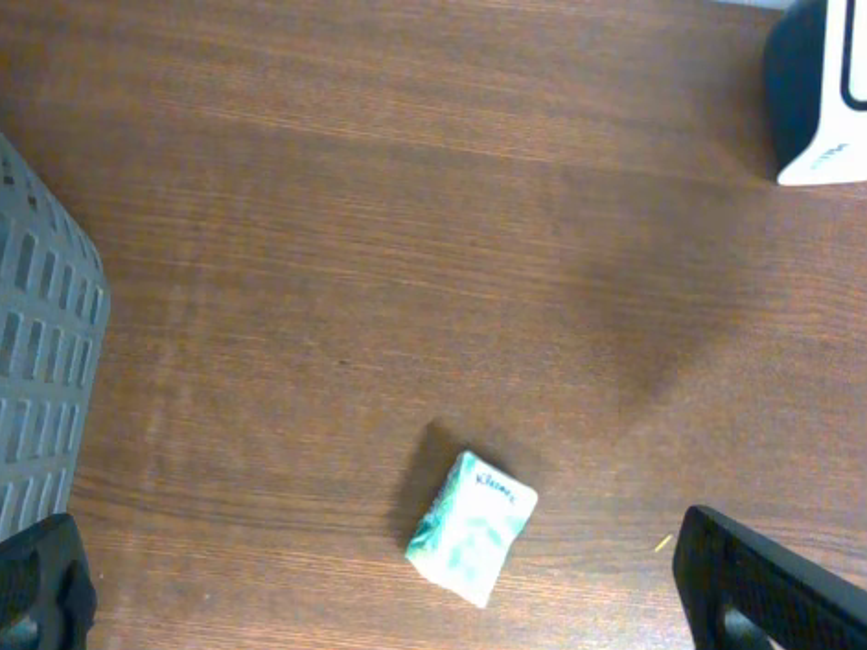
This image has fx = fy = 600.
(1) In the real world, how long is the soft teal-and-white tissue pack near [479, 514]?
Solution: Approx. 7.7 cm.
(2) Before I pick it up, is the soft teal-and-white tissue pack near [479, 514] wider than 7 cm? (yes/no)
Solution: No.
